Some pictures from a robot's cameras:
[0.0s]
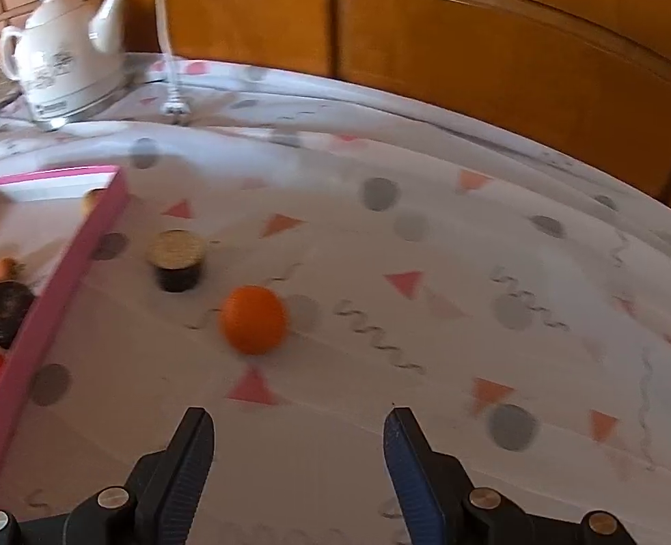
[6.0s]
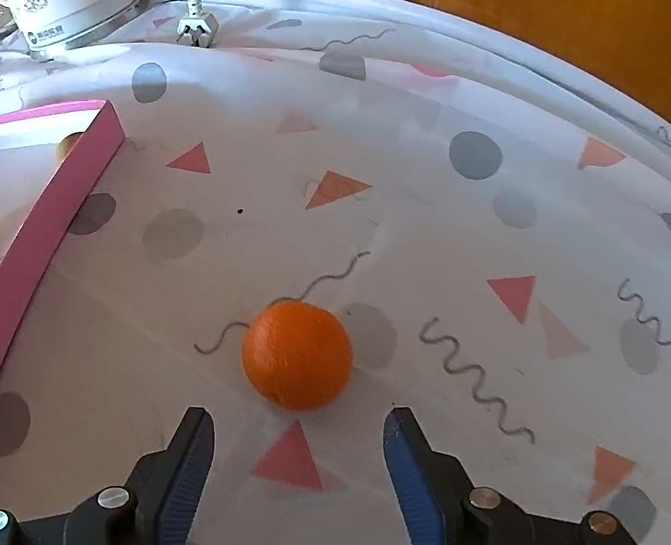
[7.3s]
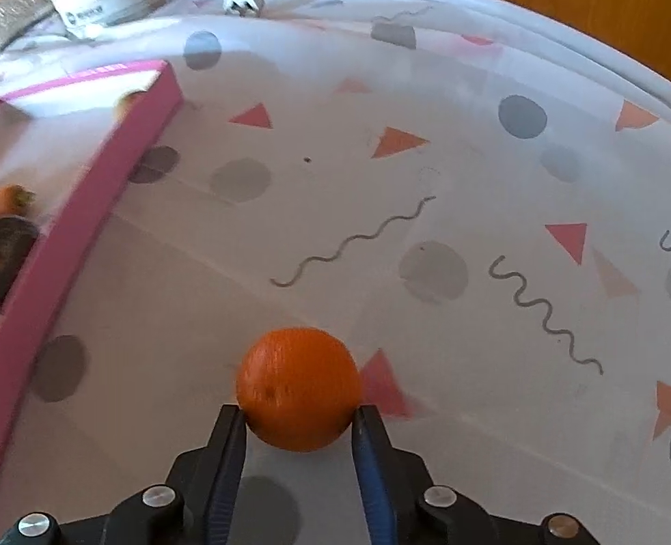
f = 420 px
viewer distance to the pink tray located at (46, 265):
5.9 inches
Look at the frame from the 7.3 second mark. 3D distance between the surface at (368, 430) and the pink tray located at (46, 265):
5.8 inches
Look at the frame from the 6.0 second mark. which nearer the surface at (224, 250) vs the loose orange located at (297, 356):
The loose orange located at (297, 356)
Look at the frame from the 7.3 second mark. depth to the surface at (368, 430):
4.0 inches
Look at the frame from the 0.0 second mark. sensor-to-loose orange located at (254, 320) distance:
8.8 inches
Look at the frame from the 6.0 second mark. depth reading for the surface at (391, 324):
7.0 inches
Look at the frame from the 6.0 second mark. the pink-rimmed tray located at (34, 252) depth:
6.7 inches
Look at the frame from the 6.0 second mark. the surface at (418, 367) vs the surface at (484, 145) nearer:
The surface at (418, 367)
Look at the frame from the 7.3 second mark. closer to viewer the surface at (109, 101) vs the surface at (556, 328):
The surface at (556, 328)
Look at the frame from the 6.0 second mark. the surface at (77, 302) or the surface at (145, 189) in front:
The surface at (77, 302)
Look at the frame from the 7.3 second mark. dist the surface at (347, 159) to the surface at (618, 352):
6.4 inches
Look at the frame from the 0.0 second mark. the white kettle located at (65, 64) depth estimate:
15.6 inches
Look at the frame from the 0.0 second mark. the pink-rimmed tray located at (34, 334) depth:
8.3 inches
